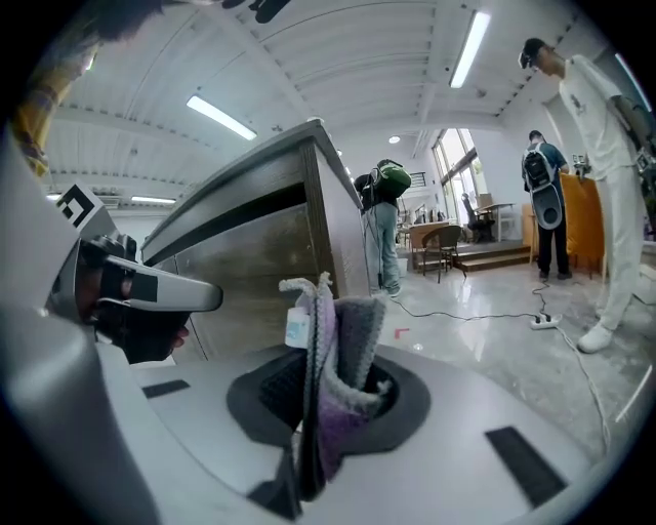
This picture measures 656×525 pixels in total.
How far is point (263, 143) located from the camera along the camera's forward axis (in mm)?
148

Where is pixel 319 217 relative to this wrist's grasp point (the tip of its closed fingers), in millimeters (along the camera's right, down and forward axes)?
(-5, -98, 46)

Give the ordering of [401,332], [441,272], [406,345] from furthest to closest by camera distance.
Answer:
1. [441,272]
2. [401,332]
3. [406,345]

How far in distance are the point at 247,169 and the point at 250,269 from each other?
131 mm

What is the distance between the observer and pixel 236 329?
0.220 metres

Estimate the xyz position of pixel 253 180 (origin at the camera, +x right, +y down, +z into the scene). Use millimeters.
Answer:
(-96, -102, 168)

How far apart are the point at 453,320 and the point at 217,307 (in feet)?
4.101

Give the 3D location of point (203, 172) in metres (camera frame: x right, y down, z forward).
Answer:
(-2.978, -2.109, 2.705)

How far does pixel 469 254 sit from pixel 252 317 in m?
2.824

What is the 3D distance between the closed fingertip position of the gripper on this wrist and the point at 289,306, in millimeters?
84

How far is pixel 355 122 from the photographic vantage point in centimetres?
226.8

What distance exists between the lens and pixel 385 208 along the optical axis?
52.77 inches

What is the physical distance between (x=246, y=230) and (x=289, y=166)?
0.096m

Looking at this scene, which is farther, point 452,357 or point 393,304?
point 393,304

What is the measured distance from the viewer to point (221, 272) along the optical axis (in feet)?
0.693

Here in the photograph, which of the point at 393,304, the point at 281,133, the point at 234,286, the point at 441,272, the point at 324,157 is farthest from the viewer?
the point at 441,272

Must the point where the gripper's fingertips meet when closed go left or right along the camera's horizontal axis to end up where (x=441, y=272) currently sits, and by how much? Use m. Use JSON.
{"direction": "right", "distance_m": 1.644}

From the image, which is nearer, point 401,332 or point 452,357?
point 452,357

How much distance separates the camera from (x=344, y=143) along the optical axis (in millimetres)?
2479

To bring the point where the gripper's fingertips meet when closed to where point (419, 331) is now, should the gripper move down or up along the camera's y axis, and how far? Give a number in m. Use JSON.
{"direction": "down", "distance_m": 0.386}

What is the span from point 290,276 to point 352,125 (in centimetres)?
343.1

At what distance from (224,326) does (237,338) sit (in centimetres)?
3.3

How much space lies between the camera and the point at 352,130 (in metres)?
2.382

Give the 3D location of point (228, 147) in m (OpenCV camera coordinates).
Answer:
(-1.981, -2.232, 2.242)

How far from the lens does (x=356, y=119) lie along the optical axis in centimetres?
218.9

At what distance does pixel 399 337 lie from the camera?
0.856 meters

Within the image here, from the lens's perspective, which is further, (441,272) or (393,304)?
(441,272)
